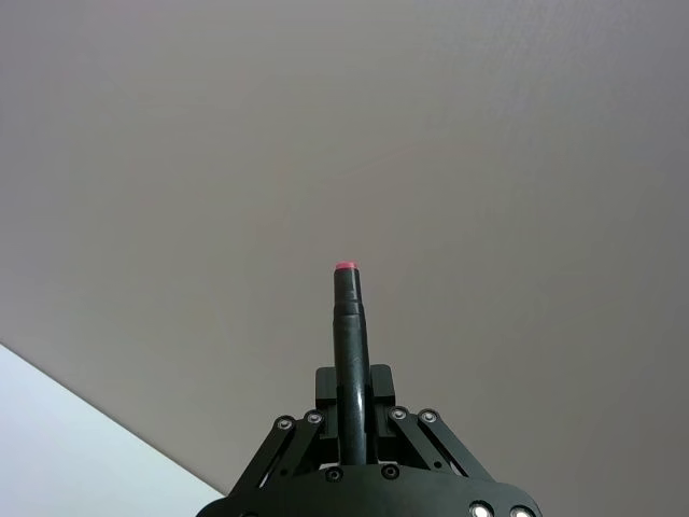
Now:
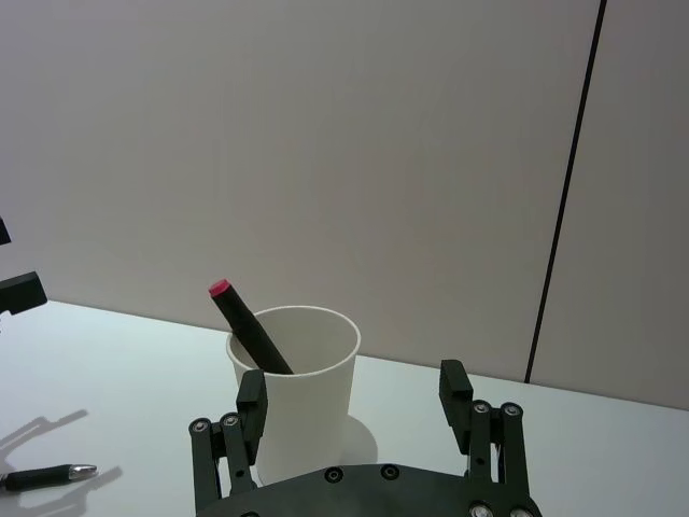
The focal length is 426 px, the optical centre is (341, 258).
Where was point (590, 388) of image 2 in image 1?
out of view
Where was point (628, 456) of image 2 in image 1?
out of view
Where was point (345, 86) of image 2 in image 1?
[476, 224]
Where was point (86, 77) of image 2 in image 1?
[166, 107]
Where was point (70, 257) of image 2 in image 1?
[46, 296]
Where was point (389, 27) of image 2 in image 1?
[560, 175]
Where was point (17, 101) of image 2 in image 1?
[79, 107]
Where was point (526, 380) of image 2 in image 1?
out of view
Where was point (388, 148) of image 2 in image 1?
[507, 319]
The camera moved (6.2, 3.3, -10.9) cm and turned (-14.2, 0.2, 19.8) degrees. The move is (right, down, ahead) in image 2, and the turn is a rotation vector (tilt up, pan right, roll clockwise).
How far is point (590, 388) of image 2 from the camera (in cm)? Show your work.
Same point in image 1: out of view, so can't triangulate
Depth ≈ 41.9 cm
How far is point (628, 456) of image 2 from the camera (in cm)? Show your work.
Same point in image 1: out of view, so can't triangulate
Depth ≈ 33.7 cm
